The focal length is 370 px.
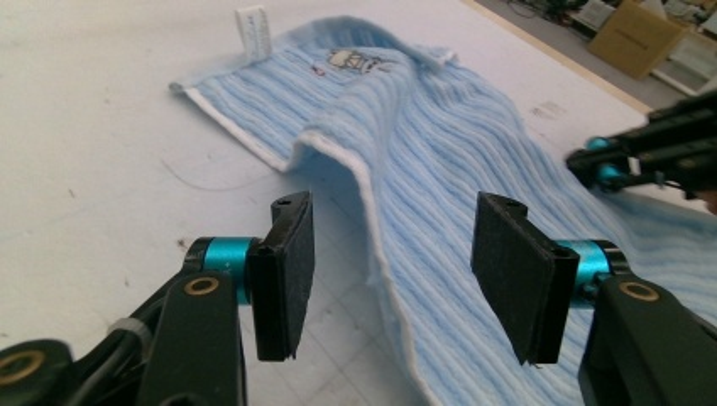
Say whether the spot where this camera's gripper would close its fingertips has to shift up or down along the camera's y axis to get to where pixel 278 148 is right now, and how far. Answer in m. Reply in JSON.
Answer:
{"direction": "up", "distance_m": 0.042}

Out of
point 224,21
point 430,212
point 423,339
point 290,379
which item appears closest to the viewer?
point 290,379

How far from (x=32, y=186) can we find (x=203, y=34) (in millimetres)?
175

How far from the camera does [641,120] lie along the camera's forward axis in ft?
1.360

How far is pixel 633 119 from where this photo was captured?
411mm

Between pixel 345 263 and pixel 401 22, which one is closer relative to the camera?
pixel 345 263

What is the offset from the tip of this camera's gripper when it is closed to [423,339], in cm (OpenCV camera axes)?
(2.0, 5.5, 5.3)

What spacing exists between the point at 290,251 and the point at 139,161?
6.21 inches

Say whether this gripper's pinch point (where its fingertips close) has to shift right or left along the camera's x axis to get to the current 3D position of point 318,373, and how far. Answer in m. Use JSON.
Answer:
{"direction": "left", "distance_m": 0.026}

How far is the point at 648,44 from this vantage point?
2.435 m

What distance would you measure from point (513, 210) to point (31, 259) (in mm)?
181

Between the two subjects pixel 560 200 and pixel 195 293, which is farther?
pixel 560 200

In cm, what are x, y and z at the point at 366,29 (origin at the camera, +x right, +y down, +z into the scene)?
(0.6, -14.7, 31.0)

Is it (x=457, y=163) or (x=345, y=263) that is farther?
(x=457, y=163)

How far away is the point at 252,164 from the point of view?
21.3cm

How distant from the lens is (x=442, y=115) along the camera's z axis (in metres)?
0.277

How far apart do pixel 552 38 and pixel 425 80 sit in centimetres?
286.7

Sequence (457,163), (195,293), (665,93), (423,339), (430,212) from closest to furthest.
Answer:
(195,293) → (423,339) → (430,212) → (457,163) → (665,93)

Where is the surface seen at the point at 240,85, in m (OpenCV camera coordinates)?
(-0.083, -0.083, 0.258)

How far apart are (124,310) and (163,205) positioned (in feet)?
0.180

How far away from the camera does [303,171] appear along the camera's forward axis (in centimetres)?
21.9

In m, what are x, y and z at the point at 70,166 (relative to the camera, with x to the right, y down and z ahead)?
(-0.142, -0.018, 0.179)

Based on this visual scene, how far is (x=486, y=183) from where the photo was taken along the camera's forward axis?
9.65 inches

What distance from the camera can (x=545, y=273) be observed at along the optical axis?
0.231 feet

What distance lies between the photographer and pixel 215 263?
76mm

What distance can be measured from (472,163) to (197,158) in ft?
0.571

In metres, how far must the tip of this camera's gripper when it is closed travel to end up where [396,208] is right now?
0.099
